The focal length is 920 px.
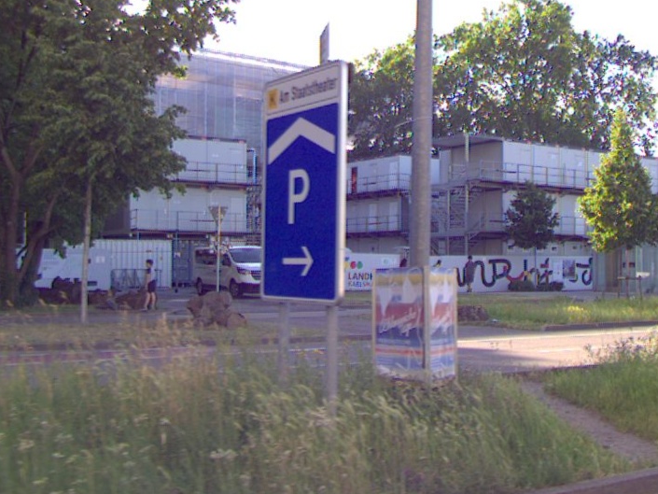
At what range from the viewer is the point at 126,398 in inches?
232

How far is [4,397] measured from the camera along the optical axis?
611 centimetres

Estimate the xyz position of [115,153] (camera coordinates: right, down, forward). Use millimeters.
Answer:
(-4811, -2018, 20889)

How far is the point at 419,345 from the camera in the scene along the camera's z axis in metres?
6.97

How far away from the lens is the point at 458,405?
21.7 feet

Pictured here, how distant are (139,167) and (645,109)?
62745 millimetres

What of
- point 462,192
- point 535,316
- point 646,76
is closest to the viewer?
point 535,316

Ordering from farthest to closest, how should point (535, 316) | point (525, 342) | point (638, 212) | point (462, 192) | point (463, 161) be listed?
point (463, 161)
point (462, 192)
point (638, 212)
point (535, 316)
point (525, 342)

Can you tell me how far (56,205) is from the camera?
87.7 ft

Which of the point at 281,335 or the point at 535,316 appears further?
the point at 535,316

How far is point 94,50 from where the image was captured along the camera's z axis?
2009 centimetres

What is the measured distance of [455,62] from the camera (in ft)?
239

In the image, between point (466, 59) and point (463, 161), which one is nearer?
point (463, 161)

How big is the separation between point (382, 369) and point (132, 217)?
4765 cm

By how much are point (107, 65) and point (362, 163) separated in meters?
17.1

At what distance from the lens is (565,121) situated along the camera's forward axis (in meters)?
68.8

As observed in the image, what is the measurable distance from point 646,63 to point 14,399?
72.6 metres

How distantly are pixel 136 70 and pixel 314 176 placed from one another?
54.9 ft

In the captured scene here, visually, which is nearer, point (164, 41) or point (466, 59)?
point (164, 41)

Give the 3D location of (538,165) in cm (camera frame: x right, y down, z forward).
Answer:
(1305, -485, 5676)

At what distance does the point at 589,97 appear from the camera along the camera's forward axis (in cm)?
6966

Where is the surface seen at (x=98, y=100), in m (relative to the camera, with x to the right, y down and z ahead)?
(-4.94, -3.03, 19.92)

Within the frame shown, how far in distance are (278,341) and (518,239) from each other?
36965 mm
